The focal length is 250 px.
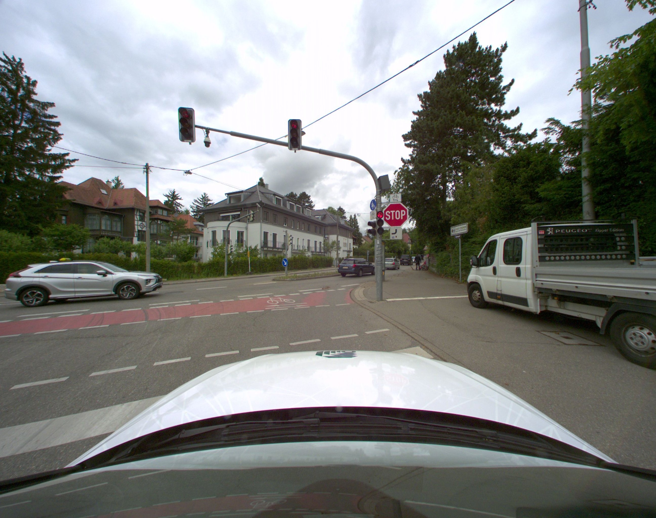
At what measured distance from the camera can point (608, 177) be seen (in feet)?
23.2

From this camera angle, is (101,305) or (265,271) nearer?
(101,305)

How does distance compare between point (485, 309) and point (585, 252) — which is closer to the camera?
point (585, 252)

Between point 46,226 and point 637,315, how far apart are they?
4496 centimetres

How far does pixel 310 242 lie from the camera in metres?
49.1

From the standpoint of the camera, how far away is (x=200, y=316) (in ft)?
21.9

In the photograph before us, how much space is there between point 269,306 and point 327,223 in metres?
47.6

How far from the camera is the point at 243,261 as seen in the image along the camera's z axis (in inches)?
1080

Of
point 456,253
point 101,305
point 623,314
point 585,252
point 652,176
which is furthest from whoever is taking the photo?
point 456,253

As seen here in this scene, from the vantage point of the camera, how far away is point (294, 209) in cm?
4536

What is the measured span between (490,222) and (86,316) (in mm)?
15296

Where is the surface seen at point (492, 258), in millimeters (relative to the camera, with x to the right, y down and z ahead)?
(4264, 30, 6533)

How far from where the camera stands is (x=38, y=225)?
26678 mm

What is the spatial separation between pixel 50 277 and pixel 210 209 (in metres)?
32.6

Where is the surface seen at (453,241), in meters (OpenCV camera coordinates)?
(7.59, -0.97, 15.39)

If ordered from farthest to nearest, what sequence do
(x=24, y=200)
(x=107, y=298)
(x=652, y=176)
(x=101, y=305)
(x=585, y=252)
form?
1. (x=24, y=200)
2. (x=107, y=298)
3. (x=101, y=305)
4. (x=652, y=176)
5. (x=585, y=252)

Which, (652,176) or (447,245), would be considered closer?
(652,176)

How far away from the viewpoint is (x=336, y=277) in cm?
1942

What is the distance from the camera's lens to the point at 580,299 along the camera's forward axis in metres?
4.50

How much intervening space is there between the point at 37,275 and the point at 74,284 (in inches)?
44.3

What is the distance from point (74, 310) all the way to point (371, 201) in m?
10.6

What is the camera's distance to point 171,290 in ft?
42.7

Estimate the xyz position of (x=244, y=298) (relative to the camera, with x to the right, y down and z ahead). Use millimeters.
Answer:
(-3436, 1570, 9547)
